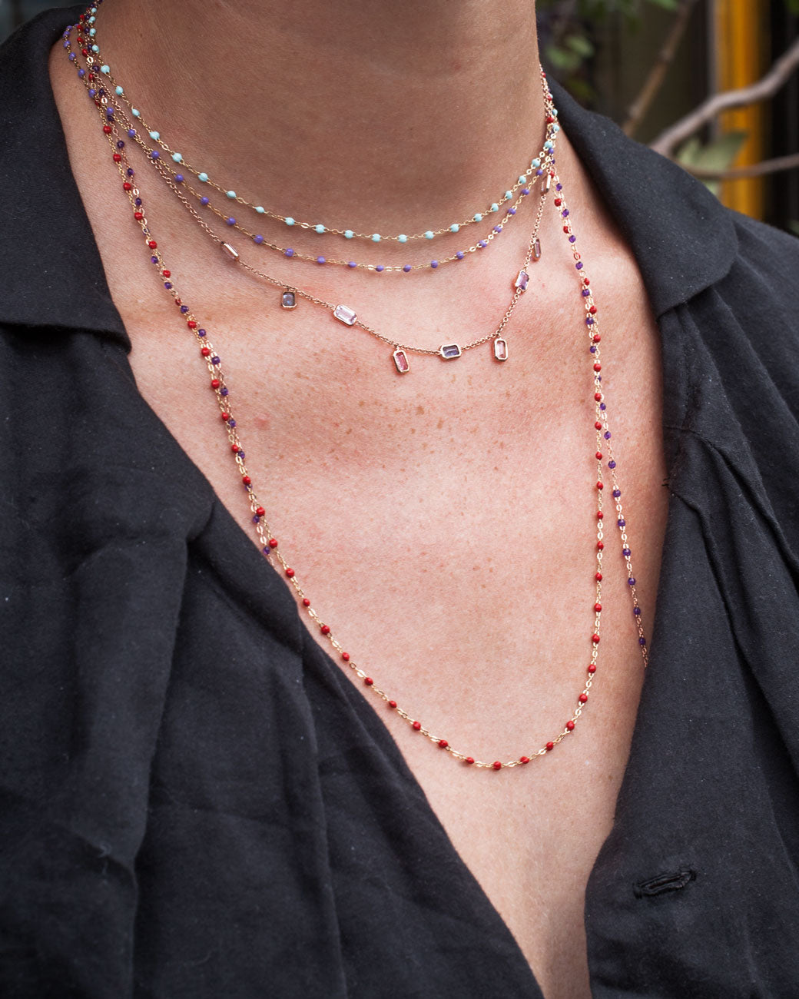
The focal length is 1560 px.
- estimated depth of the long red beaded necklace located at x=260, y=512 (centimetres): 37
